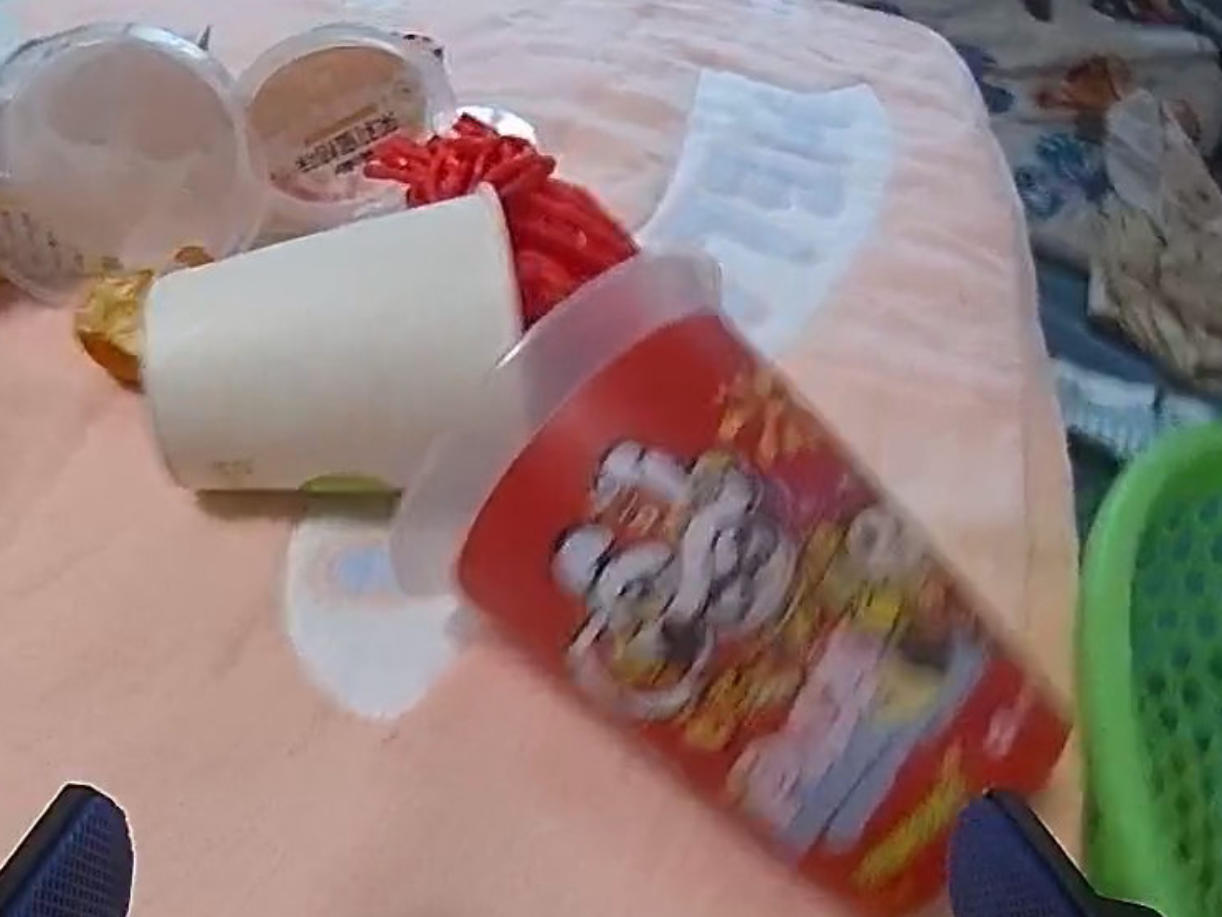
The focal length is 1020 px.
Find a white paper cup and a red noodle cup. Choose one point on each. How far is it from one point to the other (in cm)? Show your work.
White paper cup: pixel (299, 364), depth ≈ 21.5 cm
Red noodle cup: pixel (638, 498), depth ≈ 16.7 cm
Difference across the image ≈ 7.4 cm
Depth difference = 21.5 - 16.7 = 4.8 cm
Straight-line distance = sqrt(difference across the image^2 + depth difference^2) = sqrt(7.4^2 + 4.8^2) = 8.8 cm
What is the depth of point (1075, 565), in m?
0.256
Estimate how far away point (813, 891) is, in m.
0.189
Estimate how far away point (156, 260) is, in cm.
30.1
